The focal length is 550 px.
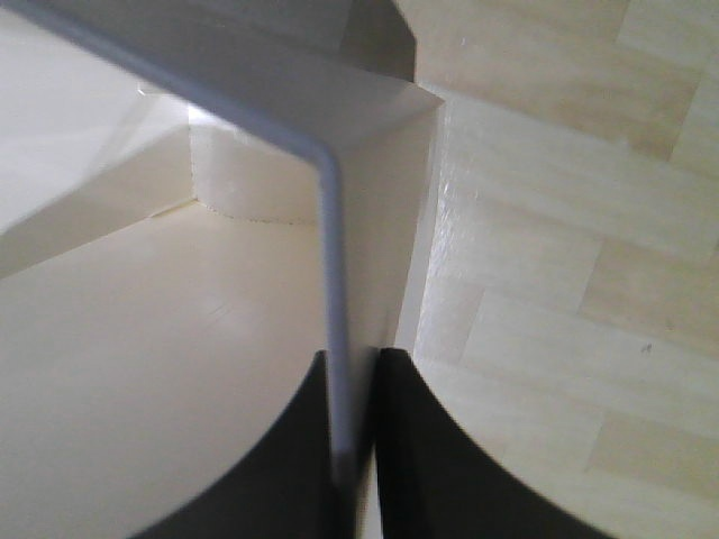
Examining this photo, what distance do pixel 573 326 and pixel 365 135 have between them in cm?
60.1

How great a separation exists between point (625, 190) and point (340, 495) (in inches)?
32.62

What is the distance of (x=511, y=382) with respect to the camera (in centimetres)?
83.7

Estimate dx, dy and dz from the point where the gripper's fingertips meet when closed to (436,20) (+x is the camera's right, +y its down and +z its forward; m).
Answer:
(0.106, -0.343, 0.636)

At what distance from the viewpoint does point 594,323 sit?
0.829 meters

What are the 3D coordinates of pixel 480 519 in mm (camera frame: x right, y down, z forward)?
(14, 30, 62)

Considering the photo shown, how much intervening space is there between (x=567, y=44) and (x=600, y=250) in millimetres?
294

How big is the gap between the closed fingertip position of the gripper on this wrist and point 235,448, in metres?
0.075

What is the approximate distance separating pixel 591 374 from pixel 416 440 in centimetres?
86.9

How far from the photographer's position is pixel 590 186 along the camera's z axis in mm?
799

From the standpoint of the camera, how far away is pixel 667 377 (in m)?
0.845

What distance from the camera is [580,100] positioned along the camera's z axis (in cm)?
78.0

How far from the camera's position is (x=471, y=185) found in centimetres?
79.2

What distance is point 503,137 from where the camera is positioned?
2.571ft

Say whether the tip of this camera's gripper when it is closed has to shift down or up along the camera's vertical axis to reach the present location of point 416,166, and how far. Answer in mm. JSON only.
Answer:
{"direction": "up", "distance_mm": 54}

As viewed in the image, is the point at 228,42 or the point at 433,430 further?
the point at 228,42

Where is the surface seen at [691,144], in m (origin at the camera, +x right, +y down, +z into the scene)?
(0.472, -0.153, 0.795)

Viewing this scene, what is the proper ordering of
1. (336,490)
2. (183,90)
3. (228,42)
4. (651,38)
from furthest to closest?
(651,38) → (228,42) → (183,90) → (336,490)

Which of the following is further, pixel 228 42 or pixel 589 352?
pixel 589 352

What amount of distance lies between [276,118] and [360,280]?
0.127 ft

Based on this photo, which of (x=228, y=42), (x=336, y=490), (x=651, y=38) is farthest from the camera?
(x=651, y=38)

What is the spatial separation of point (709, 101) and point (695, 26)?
10.5 cm

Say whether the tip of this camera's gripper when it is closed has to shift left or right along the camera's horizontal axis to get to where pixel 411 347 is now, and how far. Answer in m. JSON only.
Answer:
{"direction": "right", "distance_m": 0.046}

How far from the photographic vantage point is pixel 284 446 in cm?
6.0

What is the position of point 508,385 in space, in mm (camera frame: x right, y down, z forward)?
(225, 201, 837)

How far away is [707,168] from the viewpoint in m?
0.802
